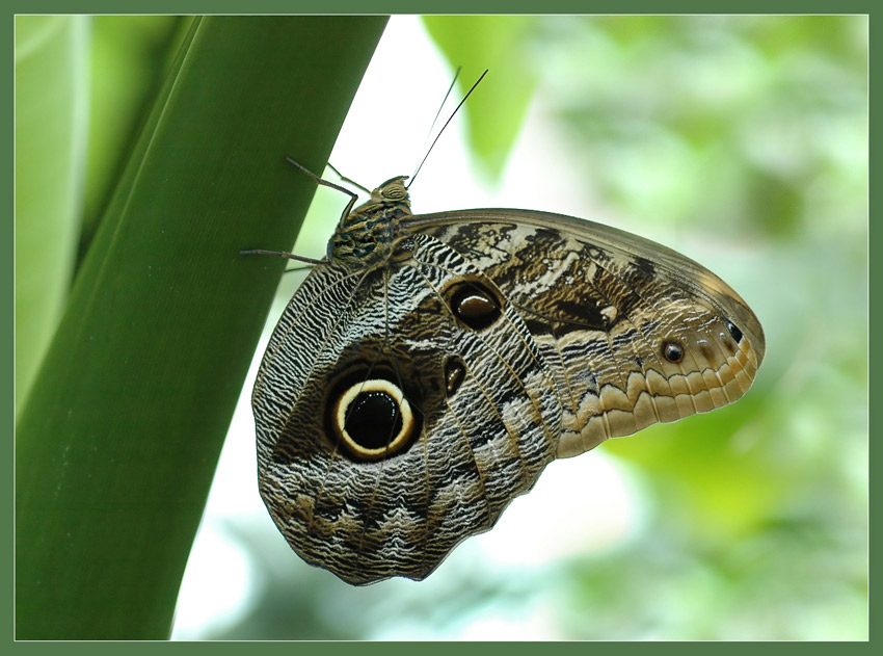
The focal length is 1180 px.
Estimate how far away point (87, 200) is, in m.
0.179
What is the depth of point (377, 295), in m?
0.190
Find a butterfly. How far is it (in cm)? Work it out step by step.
Pixel: (473, 372)
Opposite edges: (261, 451), (722, 281)
Size in pixels = √((722 − 261)² + (451 − 281)²) = 491 px
Physical size ≈ 7.8 cm
Distance from the camera = focal length × physical size / size in pixels = 1180 × 7.8 / 491 = 18.7 cm
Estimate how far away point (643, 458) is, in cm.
22.9
